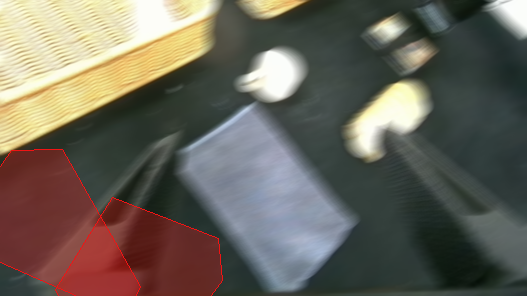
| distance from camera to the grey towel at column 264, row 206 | 27 cm |
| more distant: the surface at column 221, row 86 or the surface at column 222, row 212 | the surface at column 221, row 86 |
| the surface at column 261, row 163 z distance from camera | 29 cm |
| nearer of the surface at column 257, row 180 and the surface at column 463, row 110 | the surface at column 257, row 180 |
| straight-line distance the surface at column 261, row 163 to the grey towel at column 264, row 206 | 5 cm |
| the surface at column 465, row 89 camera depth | 46 cm |
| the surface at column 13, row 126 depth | 23 cm |
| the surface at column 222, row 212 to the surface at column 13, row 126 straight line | 20 cm |
